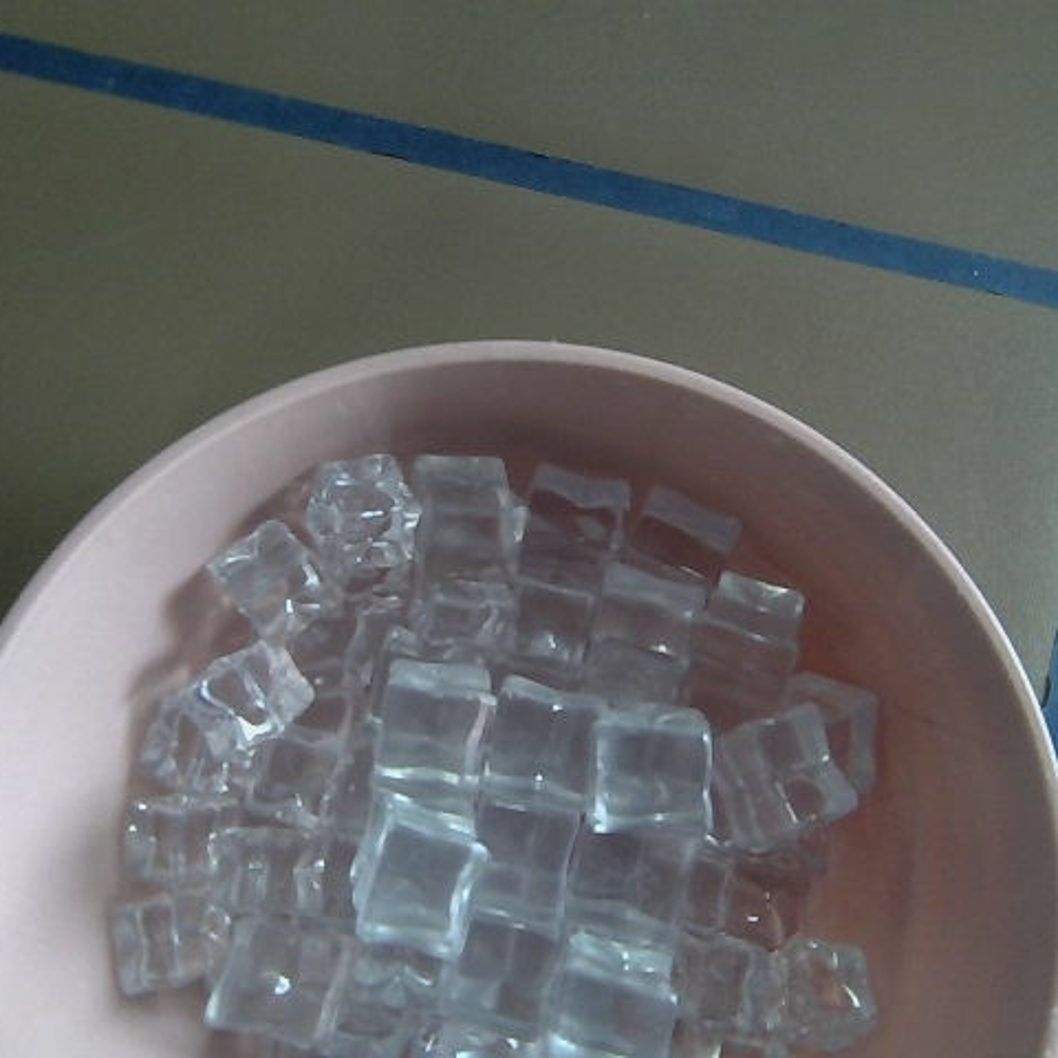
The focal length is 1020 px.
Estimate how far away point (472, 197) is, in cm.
27.8
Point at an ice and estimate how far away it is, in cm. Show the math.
Position in the image: (646, 754)
Edges: (594, 767), (708, 772)
Span in the image = sqrt((708 - 594)**2 + (772 - 767)**2) = 114 px
Actual span ~ 2.5 cm
Distance from the camera = focal length * actual span / span in the image = 1020 * 2.5 / 114 = 22.4 cm
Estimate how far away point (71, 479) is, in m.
0.27
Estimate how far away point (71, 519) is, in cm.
27.1
